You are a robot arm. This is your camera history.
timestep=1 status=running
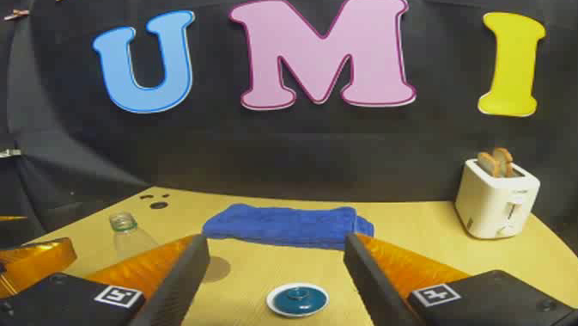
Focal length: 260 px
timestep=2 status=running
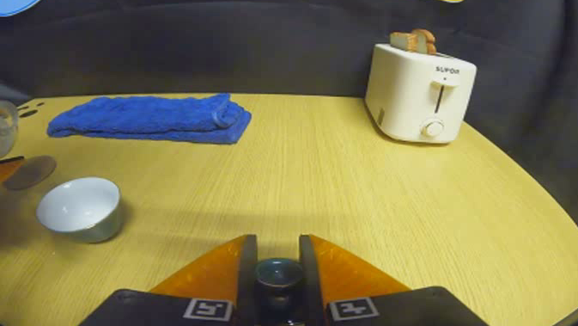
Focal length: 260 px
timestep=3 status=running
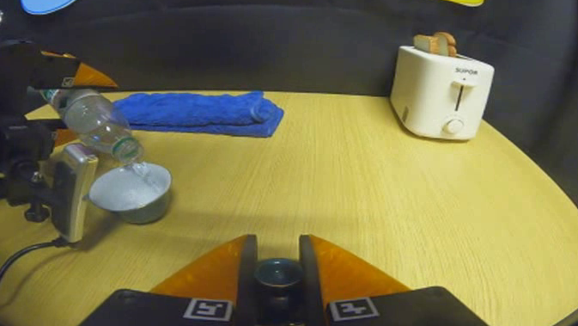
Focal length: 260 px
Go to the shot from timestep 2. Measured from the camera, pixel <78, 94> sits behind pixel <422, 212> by 266 millimetres.
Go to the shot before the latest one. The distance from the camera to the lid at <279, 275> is 108 millimetres.
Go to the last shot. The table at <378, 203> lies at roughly 252 millimetres from the camera.
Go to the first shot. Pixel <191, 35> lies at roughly 521 millimetres from the camera.
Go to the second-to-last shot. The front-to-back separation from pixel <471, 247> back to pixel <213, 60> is 272 millimetres.
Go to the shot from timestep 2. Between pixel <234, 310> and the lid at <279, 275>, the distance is 40 millimetres.
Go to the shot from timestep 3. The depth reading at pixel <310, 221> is 231 millimetres.
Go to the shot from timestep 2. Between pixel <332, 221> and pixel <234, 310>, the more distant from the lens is pixel <332, 221>.
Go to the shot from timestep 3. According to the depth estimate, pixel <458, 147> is 360 millimetres from the camera.
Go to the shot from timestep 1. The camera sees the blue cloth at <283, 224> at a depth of 586 millimetres.
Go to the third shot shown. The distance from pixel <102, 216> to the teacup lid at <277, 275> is 217 millimetres.
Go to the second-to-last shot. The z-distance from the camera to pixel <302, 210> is 236 millimetres.
